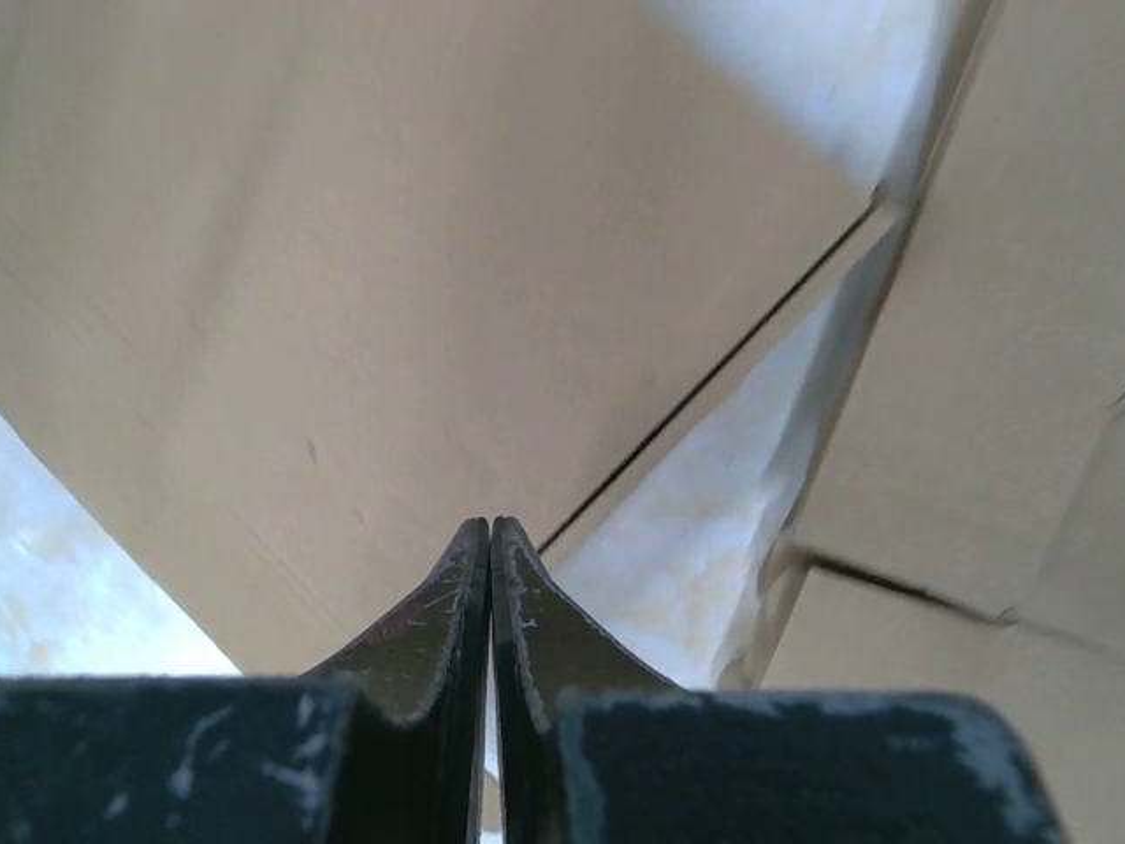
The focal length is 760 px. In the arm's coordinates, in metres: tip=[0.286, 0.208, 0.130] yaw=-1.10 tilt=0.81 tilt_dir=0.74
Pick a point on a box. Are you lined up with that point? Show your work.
Box: at (338, 255)
Where the gripper would land if lowered straight down: (553, 485)
Error right in the picture ≈ -0.063 m
Error up in the picture ≈ 0.062 m
Picture right, in the arm's axes = (cos(yaw), sin(yaw)) = (cos(-1.10), sin(-1.10)) = (0.454, -0.891)
Picture up, in the arm's axes = (-sin(yaw), cos(yaw)) = (0.891, 0.454)
Move = error right × picture right + error up × picture up = -0.063 × (0.454, -0.891) + 0.062 × (0.891, 0.454) = (0.027, 0.084) m
Goal = tip + move = (0.286, 0.208) + (0.027, 0.084) = (0.313, 0.292) m
Length of the move = √(0.027² + 0.084²) = 0.088 m
Lined up (within 0.02 m)? 0.088 ≥ 0.02, so no
